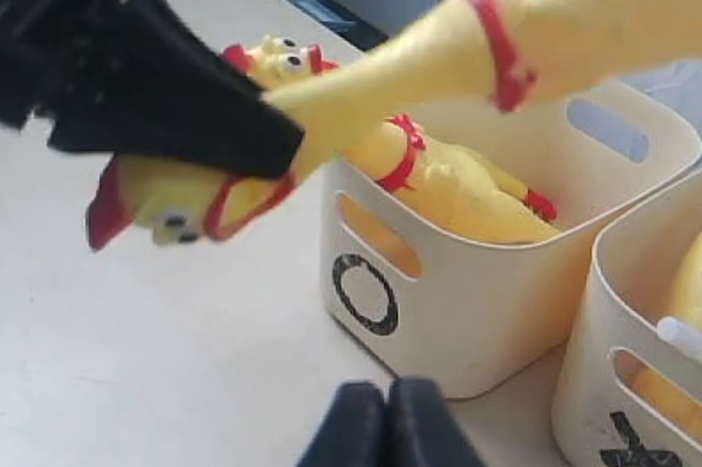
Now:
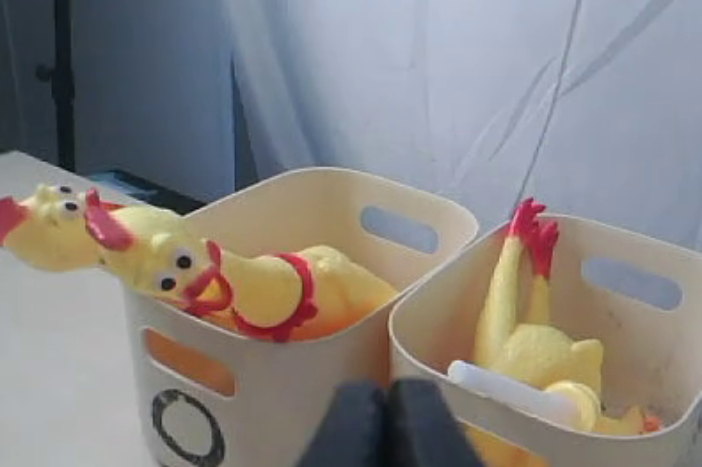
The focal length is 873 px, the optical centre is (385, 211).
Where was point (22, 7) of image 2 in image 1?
out of view
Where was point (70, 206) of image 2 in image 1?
[293, 60]
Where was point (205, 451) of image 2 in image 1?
[377, 319]
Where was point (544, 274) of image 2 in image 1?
out of view
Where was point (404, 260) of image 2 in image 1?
[607, 163]
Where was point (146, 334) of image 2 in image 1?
[340, 198]
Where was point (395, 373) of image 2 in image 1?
[584, 298]
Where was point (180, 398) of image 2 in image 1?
[363, 265]
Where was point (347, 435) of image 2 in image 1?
on the gripper
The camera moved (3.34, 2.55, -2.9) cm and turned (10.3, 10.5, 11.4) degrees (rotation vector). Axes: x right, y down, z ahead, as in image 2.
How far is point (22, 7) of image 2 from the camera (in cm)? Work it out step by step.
Match in image 1: out of view, so can't triangulate
Depth ≈ 156.8 cm
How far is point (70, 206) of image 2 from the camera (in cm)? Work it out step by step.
Match in image 1: (293, 60)
Lens distortion: small
Corrected for the turn = (293, 60) rotated by (-10.3, -10.5, -11.4) degrees = (116, 253)
Disparity in y = 253 − 206 = 47 px
Pixels from centre = 253 − 211 = 42 px
Depth = (focal length × move down − pixels from centre × move ahead) / disparity = (873 × 2.55 − 42 × (-2.9)) / 47 = (2226.15 − (-121.8)) / 47 = 2347.95 / 47 = 50.0 cm
